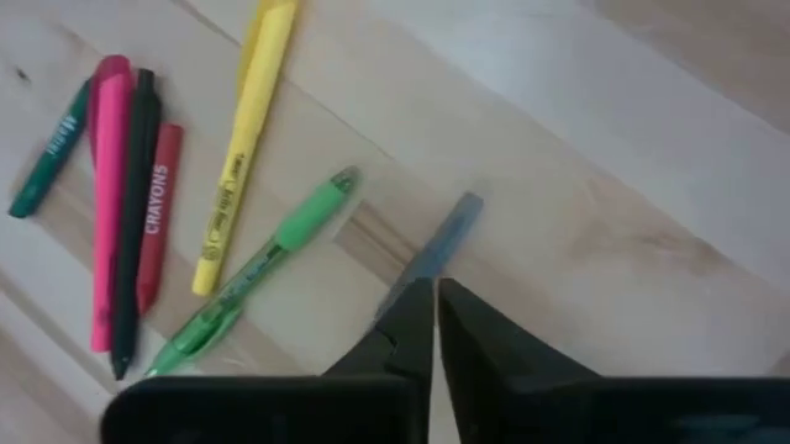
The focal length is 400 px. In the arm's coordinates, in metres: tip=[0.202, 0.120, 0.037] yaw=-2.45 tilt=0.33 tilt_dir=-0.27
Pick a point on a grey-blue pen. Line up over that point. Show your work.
Grey-blue pen: at (435, 250)
Spot straight below the gripper: (448, 258)
Error right in the picture: about -0.006 m
Error up in the picture: about 0.004 m
Picture right, in the arm's axes = (cos(yaw), sin(yaw)) = (cos(-2.45), sin(-2.45)) = (-0.770, -0.638)
Picture up, in the arm's axes = (-sin(yaw), cos(yaw)) = (0.638, -0.770)
Move = error right * picture right + error up * picture up = -0.006 * (-0.770, -0.638) + 0.004 * (0.638, -0.770) = (0.007, 0.001) m
New position = tip + move = (0.202, 0.120) + (0.007, 0.001) = (0.209, 0.121) m
Length of the move = sqrt(0.007^2 + 0.001^2) = 0.007 m
Lined up before the move (within 0.02 m)? 0.007 < 0.02, so yes
